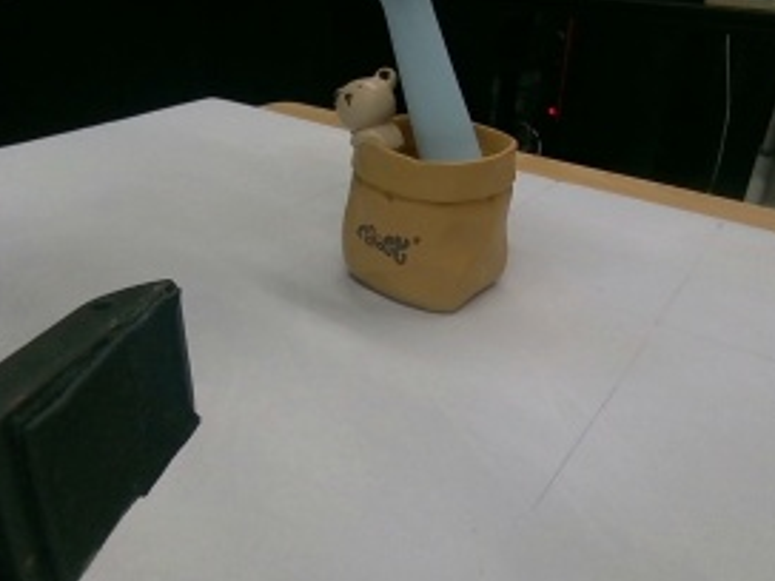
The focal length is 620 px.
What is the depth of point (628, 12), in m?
1.054
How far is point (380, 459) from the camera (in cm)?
21.6
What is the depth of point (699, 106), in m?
1.614
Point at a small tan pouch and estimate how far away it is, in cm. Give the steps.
Location: (425, 209)
Opposite edges: (348, 206), (506, 224)
Apparent span = √((506 - 348)² + (224 - 206)²) = 159 px
Actual span ≈ 7.6 cm
Depth = focal length · actual span / apparent span = 620 · 7.6 / 159 = 29.6 cm
